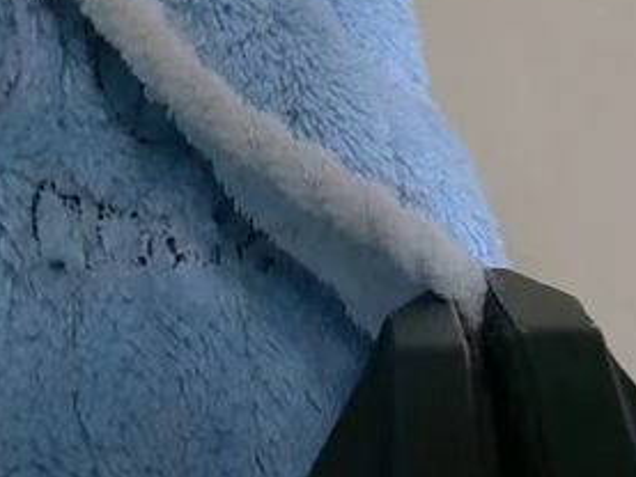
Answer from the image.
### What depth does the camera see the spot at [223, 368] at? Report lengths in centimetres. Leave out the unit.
9.6

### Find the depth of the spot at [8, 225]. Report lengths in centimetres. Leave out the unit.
9.1

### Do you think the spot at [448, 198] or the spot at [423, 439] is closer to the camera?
spot at [423, 439]

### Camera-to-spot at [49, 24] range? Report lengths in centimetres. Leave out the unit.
9.7

